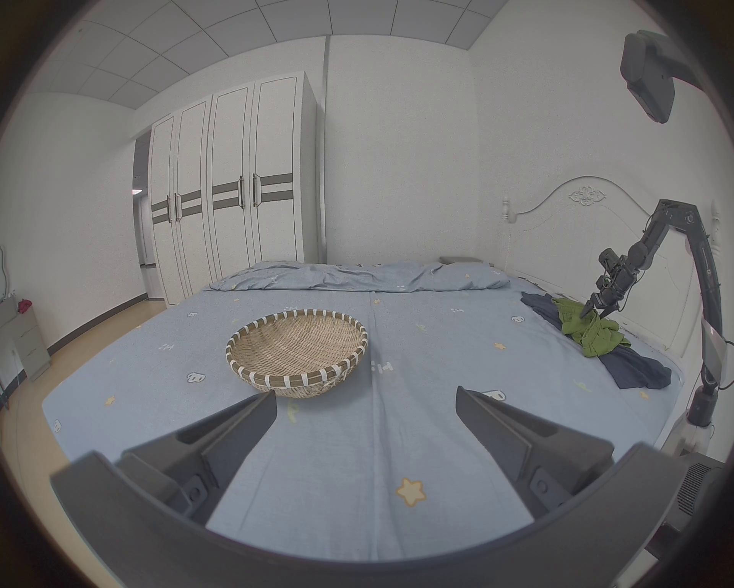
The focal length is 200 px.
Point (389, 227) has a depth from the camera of 183.4cm.
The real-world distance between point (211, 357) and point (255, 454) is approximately 30.8cm.
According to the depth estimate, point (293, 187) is 122.5cm from the camera.
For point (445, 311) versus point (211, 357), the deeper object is point (445, 311).
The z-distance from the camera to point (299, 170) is 118.8cm.
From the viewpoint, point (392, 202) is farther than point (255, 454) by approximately 155.4cm.
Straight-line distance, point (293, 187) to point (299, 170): 12.7cm.
